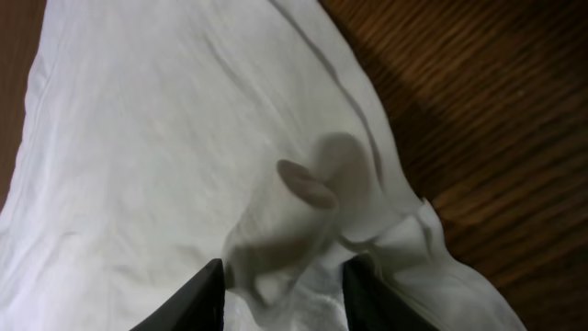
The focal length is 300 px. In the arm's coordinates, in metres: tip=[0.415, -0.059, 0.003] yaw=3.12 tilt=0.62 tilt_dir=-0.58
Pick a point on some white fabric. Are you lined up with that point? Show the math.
White fabric: at (188, 91)
Where the gripper would land, going straight down: (310, 259)
Gap right in the image ≈ -0.061 m
Gap up in the image ≈ 0.063 m
Image right, in the arm's axes = (cos(yaw), sin(yaw)) = (cos(3.12), sin(3.12)) = (-1.000, 0.022)
Image up, in the arm's axes = (-sin(yaw), cos(yaw)) = (-0.022, -1.000)
Move = gap right · image right + gap up · image up = -0.061 · (-1.000, 0.022) + 0.063 · (-0.022, -1.000) = (0.060, -0.064) m
New position = tip + move = (0.415, -0.059) + (0.060, -0.064) = (0.475, -0.123) m
Length of the move = √(0.060² + (-0.064)²) = 0.088 m
Lined up (within 0.02 m)? 0.088 ≥ 0.02, so no
